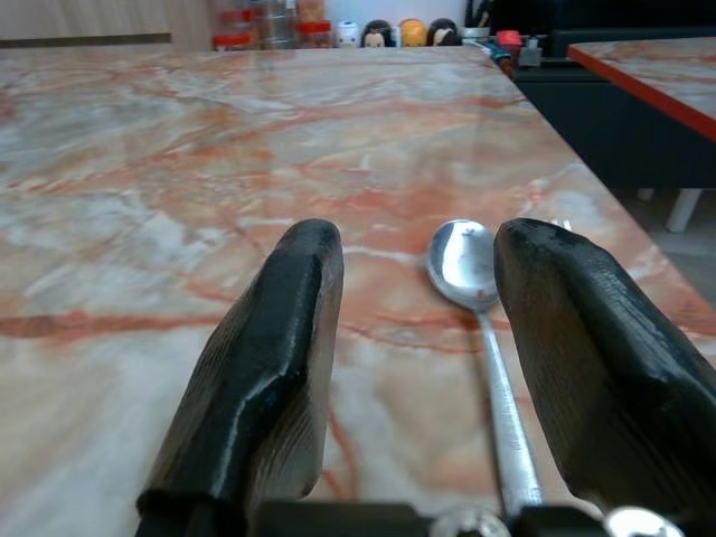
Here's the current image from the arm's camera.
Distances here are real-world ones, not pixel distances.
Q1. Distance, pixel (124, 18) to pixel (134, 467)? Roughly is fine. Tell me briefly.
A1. About 45 inches, straight-line.

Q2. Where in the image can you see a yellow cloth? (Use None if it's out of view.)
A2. None

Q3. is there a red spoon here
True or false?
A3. false

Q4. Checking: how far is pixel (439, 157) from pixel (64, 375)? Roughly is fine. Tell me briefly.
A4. I'd say 12 inches.

